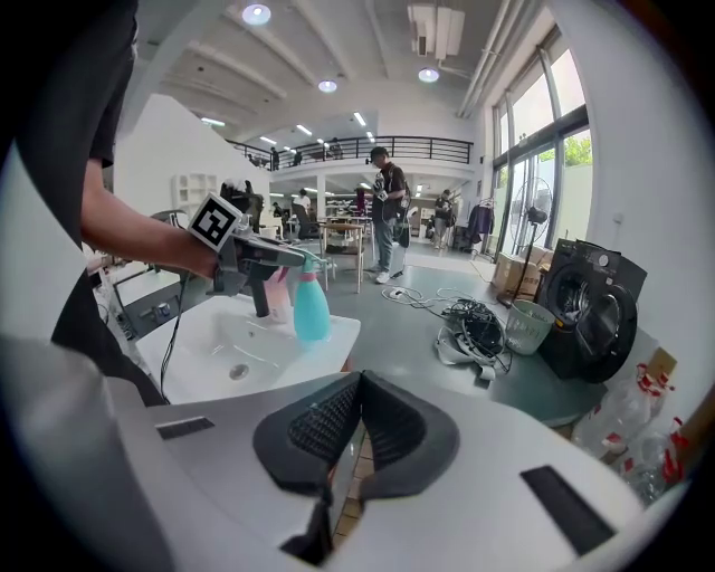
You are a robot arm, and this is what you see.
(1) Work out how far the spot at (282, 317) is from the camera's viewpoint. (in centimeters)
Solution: 47.4
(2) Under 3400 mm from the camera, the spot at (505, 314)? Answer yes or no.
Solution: Yes
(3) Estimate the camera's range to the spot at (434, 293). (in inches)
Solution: 75.7
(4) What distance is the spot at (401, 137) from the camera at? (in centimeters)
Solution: 471.9
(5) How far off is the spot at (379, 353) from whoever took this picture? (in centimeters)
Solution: 106.7
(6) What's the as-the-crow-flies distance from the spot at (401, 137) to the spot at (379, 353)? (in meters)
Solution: 6.793
